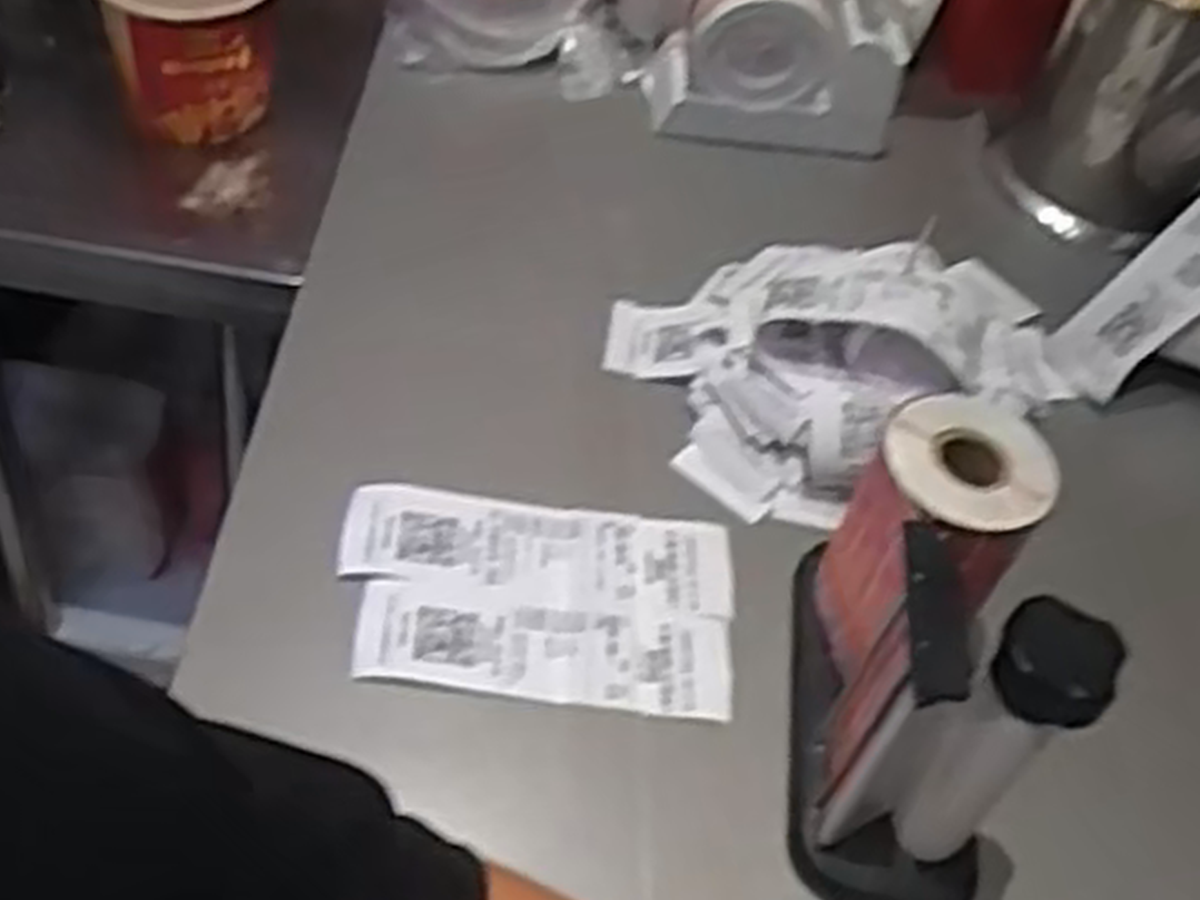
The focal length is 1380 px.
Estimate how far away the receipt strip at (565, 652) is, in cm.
64.7
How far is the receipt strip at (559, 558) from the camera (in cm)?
68.2
